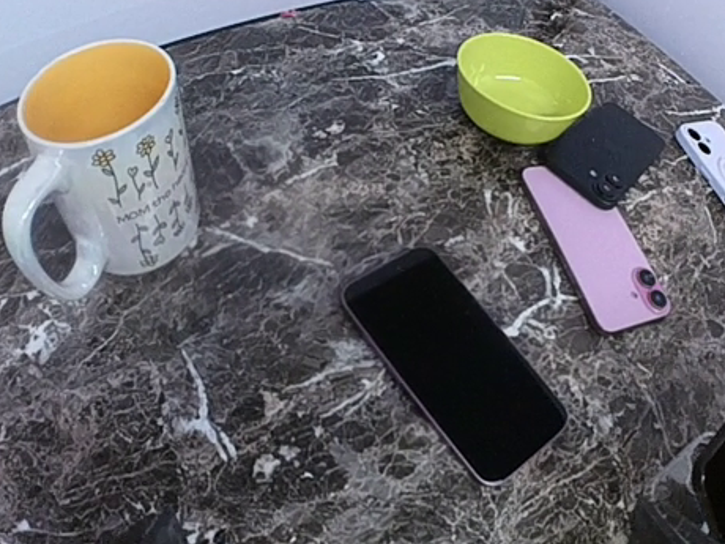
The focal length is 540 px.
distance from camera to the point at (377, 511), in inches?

10.4 in

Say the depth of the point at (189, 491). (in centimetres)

25.9 cm

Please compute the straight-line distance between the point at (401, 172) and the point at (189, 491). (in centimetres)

25.9 cm

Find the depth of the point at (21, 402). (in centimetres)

27.0 cm

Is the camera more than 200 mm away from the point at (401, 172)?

Yes

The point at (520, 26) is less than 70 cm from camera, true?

Yes

